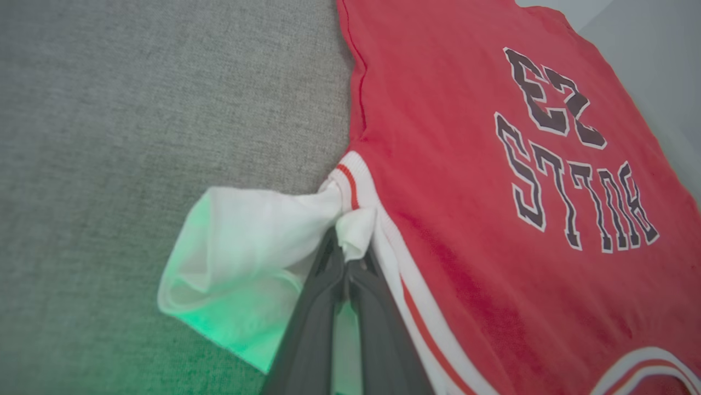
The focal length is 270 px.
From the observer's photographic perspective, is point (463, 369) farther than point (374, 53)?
No

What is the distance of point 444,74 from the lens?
156 millimetres

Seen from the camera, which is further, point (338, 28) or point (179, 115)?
point (338, 28)

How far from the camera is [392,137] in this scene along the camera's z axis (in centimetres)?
12.4

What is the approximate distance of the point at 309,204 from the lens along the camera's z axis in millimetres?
98

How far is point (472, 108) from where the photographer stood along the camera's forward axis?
0.155m

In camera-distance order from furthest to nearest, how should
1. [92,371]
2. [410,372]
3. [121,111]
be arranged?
[121,111]
[92,371]
[410,372]

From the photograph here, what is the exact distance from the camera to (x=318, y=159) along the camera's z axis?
0.120 meters

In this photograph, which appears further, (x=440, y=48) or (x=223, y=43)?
(x=440, y=48)

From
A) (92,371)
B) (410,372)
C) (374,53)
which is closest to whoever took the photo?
(410,372)

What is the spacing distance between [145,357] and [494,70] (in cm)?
23.0

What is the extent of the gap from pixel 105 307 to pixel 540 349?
0.565 feet

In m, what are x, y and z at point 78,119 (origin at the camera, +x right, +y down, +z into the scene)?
(-0.098, -0.026, 0.093)

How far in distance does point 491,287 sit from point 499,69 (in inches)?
5.74

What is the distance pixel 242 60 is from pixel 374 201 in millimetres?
91

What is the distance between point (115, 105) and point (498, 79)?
0.678 feet

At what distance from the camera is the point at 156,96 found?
10.6 centimetres

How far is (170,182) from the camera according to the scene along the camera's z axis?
9.9 centimetres

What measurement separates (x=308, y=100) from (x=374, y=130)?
1.40 inches

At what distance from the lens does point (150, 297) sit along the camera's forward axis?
0.286ft

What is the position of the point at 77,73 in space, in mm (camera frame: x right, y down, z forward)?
(-103, -45, 96)

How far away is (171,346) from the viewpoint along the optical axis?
0.278ft

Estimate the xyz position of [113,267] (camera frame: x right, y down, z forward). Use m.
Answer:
(-0.078, 0.025, 0.086)
